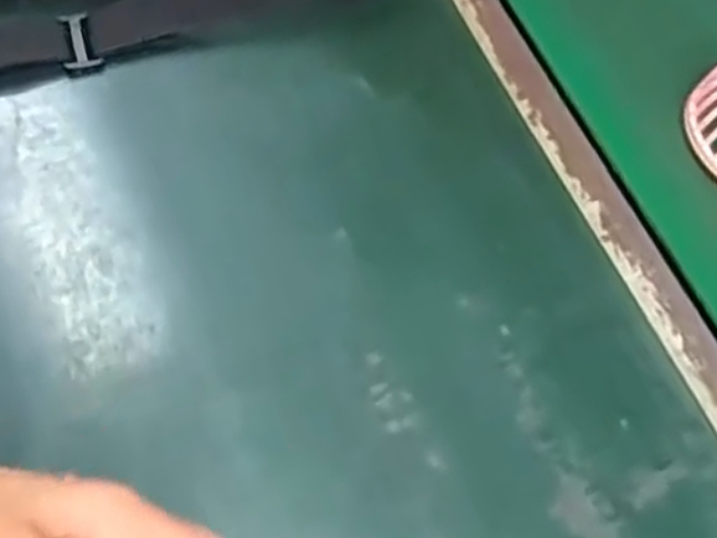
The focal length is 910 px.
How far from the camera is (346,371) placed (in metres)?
0.413

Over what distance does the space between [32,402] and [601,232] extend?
280mm

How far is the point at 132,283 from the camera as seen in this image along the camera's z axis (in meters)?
0.409

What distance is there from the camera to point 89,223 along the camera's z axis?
41.5 cm

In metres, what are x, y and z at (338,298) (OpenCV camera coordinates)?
(-0.010, 0.013, 0.424)

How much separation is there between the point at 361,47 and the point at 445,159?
0.072 meters

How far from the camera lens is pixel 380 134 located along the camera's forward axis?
18.04 inches

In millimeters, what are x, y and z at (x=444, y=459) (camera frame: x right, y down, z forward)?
(35, 81, 405)

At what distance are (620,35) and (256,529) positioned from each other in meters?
0.391

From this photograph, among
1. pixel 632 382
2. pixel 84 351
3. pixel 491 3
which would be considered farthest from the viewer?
pixel 491 3

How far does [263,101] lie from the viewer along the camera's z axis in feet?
1.479

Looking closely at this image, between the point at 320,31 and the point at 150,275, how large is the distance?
155 millimetres

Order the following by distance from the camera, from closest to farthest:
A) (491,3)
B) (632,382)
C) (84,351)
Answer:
(84,351), (632,382), (491,3)

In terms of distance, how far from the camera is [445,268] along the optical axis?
1.444ft

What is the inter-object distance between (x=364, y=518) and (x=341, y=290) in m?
0.101

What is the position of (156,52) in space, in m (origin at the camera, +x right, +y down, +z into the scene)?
(-0.103, -0.110, 0.450)

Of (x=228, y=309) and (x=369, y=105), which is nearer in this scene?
(x=228, y=309)

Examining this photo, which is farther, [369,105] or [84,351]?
[369,105]

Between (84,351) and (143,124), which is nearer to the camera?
(84,351)

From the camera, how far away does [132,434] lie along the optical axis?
1.271 ft

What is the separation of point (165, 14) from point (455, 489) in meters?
0.264

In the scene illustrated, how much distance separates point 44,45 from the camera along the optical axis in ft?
1.431

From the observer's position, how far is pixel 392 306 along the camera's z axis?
42.7 centimetres
